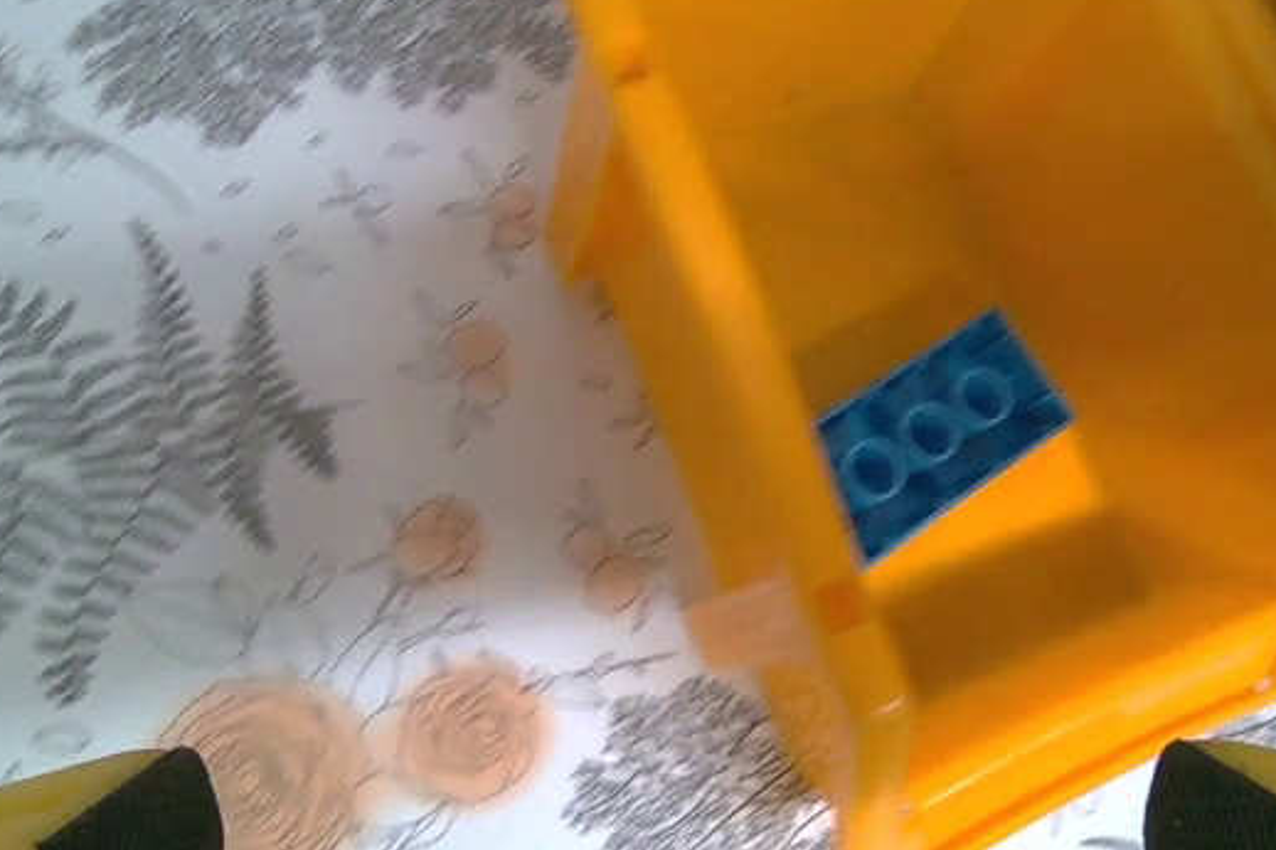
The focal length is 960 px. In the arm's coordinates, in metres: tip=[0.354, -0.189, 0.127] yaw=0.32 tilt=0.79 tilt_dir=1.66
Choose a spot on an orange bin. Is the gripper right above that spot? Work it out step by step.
Orange bin: at (902, 94)
Where the gripper would land: (559, 770)
Error right in the image ≈ 0.085 m
Error up in the image ≈ 0.165 m
Image right, in the arm's axes = (cos(yaw), sin(yaw)) = (cos(0.32), sin(0.32)) = (0.949, 0.315)
Image up, in the arm's axes = (-sin(yaw), cos(yaw)) = (-0.315, 0.949)
Move = error right * image right + error up * image up = 0.085 * (0.949, 0.315) + 0.165 * (-0.315, 0.949) = (0.029, 0.183) m
Goal = tip + move = (0.354, -0.189) + (0.029, 0.183) = (0.383, -0.006) m
Distance to move = sqrt(0.029^2 + 0.183^2) = 0.185 m
Lined up (within 0.02 m)? 0.185 >= 0.02, so no
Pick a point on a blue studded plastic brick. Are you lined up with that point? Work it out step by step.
Blue studded plastic brick: at (912, 444)
Where the gripper would land: (559, 770)
Error right in the image ≈ 0.071 m
Error up in the image ≈ 0.064 m
Image right, in the arm's axes = (cos(yaw), sin(yaw)) = (cos(0.32), sin(0.32)) = (0.949, 0.315)
Image up, in the arm's axes = (-sin(yaw), cos(yaw)) = (-0.315, 0.949)
Move = error right * image right + error up * image up = 0.071 * (0.949, 0.315) + 0.064 * (-0.315, 0.949) = (0.047, 0.083) m
Goal = tip + move = (0.354, -0.189) + (0.047, 0.083) = (0.401, -0.106) m
Distance to move = sqrt(0.047^2 + 0.083^2) = 0.095 m
Lined up (within 0.02 m)? 0.095 >= 0.02, so no
